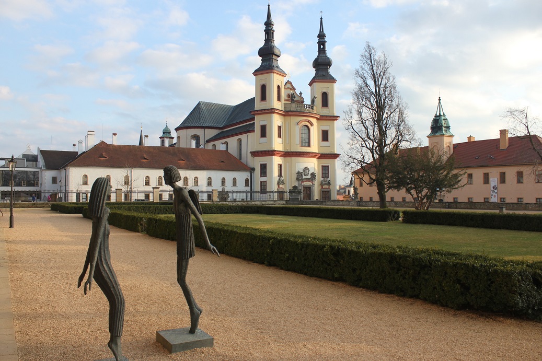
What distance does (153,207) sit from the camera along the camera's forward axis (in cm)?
3347

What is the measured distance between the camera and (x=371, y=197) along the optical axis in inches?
2734

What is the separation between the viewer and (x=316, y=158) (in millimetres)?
58875

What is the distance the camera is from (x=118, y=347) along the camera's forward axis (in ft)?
16.3

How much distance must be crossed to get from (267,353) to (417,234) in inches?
589

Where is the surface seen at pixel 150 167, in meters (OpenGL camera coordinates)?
(-15.08, 1.64, -53.84)

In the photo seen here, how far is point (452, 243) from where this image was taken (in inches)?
618

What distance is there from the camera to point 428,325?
22.8 ft

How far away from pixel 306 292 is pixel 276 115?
160 ft

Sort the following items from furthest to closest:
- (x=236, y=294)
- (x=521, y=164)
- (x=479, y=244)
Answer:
(x=521, y=164) → (x=479, y=244) → (x=236, y=294)

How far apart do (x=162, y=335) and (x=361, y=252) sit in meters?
5.10

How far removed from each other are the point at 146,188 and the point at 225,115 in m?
25.4

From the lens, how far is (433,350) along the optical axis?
5785 millimetres

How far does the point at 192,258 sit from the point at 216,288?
3.51 m

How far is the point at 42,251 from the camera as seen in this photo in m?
13.9

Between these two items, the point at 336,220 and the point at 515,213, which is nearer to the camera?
the point at 515,213

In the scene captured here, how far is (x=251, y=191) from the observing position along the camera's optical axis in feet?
182

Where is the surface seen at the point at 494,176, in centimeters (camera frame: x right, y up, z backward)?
(2783, 46, -5341)

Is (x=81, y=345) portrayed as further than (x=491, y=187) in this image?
No

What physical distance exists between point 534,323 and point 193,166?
52.0 m

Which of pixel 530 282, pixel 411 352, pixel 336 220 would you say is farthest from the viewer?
pixel 336 220

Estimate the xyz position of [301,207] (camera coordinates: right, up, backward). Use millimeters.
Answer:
(2385, -2139, -33781)

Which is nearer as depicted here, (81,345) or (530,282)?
(81,345)
